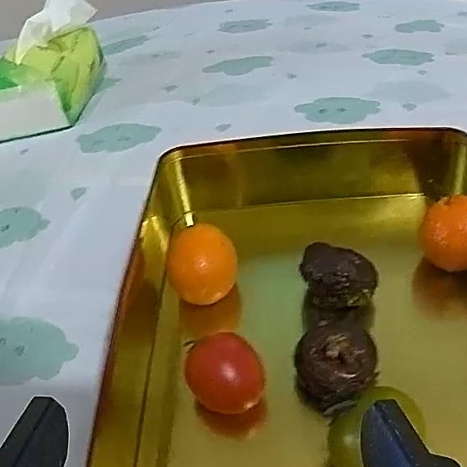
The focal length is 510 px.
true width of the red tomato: 3.0 centimeters
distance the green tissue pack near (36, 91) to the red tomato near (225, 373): 32.3 centimeters
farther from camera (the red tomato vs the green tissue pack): the green tissue pack
